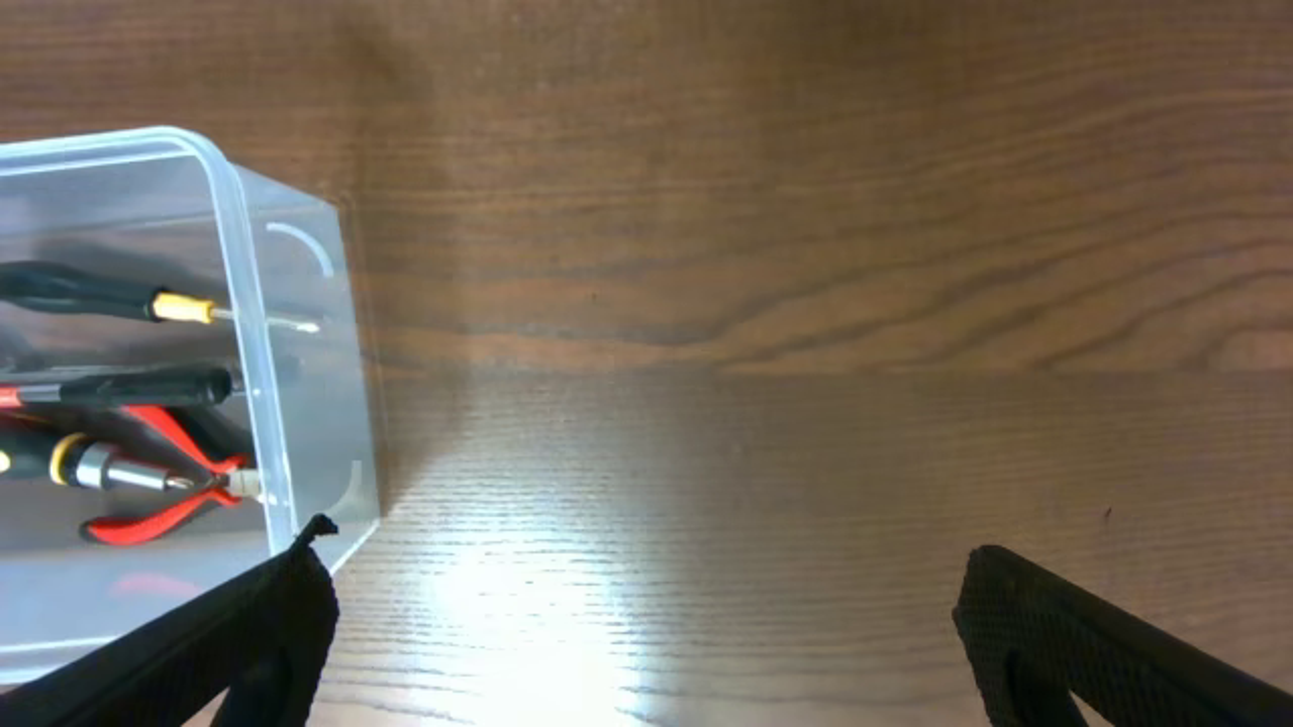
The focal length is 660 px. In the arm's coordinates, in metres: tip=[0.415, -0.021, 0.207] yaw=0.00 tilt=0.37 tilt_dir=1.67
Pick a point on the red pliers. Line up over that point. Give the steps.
Red pliers: pixel (235, 481)
Spot straight below the gripper: (659, 405)
Error right in the image ≈ -0.206 m
Error up in the image ≈ -0.040 m
Image right, in the arm's axes = (cos(yaw), sin(yaw)) = (cos(0.00), sin(0.00)) = (1.000, 0.000)
Image up, in the arm's axes = (-sin(yaw), cos(yaw)) = (0.000, 1.000)
Move = error right · image right + error up · image up = -0.206 · (1.000, 0.000) + (-0.040) · (0.000, 1.000) = (-0.206, -0.040) m
New position = tip + move = (0.415, -0.021) + (-0.206, -0.040) = (0.209, -0.061) m
Length of the move = √((-0.206)² + (-0.040)²) = 0.210 m
Lined up before the move (within 0.02 m)? 0.210 ≥ 0.02, so no
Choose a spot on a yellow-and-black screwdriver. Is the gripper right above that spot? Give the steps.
Yellow-and-black screwdriver: pixel (43, 285)
Spot straight below the gripper: (659, 405)
Error right in the image ≈ -0.293 m
Error up in the image ≈ 0.054 m
Image right, in the arm's axes = (cos(yaw), sin(yaw)) = (cos(0.00), sin(0.00)) = (1.000, 0.000)
Image up, in the arm's axes = (-sin(yaw), cos(yaw)) = (0.000, 1.000)
Move = error right · image right + error up · image up = -0.293 · (1.000, 0.000) + 0.054 · (0.000, 1.000) = (-0.293, 0.054) m
New position = tip + move = (0.415, -0.021) + (-0.293, 0.054) = (0.122, 0.033) m
Length of the move = √((-0.293)² + 0.054²) = 0.298 m
Lined up (within 0.02 m)? 0.298 ≥ 0.02, so no
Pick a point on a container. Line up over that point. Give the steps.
Container: pixel (132, 204)
Spot straight below the gripper: (659, 405)
Error right in the image ≈ -0.256 m
Error up in the image ≈ 0.094 m
Image right, in the arm's axes = (cos(yaw), sin(yaw)) = (cos(0.00), sin(0.00)) = (1.000, 0.000)
Image up, in the arm's axes = (-sin(yaw), cos(yaw)) = (0.000, 1.000)
Move = error right · image right + error up · image up = -0.256 · (1.000, 0.000) + 0.094 · (0.000, 1.000) = (-0.256, 0.094) m
New position = tip + move = (0.415, -0.021) + (-0.256, 0.094) = (0.159, 0.073) m
Length of the move = √((-0.256)² + 0.094²) = 0.273 m
Lined up before the move (within 0.02 m)? 0.273 ≥ 0.02, so no
